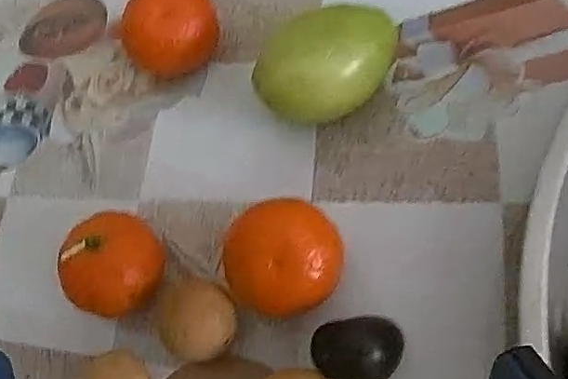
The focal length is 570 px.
**Question:** How wide is the green fruit at (324,62), for grasping purposes?
**Answer:** 0.038 meters.

